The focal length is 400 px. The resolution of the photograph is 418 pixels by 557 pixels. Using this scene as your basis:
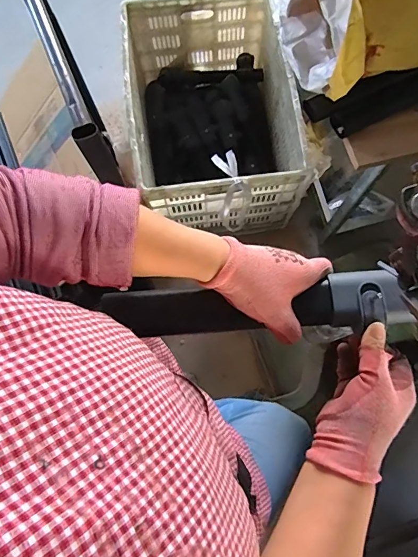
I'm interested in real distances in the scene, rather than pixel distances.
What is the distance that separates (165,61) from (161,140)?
31.2cm

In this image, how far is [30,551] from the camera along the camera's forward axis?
0.533 ft

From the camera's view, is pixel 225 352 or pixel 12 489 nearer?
pixel 12 489

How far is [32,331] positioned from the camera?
9.13 inches

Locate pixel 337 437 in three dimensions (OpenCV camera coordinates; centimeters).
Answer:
(11.3, 14.0, 35.9)

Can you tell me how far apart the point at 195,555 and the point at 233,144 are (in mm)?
1395

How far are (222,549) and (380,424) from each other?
181mm

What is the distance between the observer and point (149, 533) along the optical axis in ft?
0.65

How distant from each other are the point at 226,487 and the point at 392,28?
670 mm

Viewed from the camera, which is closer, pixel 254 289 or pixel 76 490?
pixel 76 490

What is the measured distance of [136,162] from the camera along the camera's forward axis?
1.09 meters

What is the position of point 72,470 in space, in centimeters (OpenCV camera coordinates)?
(-6.5, 9.1, 19.5)

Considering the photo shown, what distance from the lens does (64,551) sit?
170 millimetres

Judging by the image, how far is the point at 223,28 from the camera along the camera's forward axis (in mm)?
1366

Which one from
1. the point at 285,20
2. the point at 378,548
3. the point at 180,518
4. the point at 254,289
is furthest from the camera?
the point at 378,548

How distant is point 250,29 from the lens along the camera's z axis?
1.39 metres

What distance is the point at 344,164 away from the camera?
1.47 meters

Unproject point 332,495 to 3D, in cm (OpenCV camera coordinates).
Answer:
(10.2, 17.8, 33.6)

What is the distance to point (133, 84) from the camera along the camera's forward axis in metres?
1.19

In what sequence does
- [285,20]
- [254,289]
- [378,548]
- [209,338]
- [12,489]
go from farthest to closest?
[209,338]
[378,548]
[285,20]
[254,289]
[12,489]

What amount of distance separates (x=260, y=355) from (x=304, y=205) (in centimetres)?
56.2

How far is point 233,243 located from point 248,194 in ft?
2.71

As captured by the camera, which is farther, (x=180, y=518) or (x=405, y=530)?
(x=405, y=530)
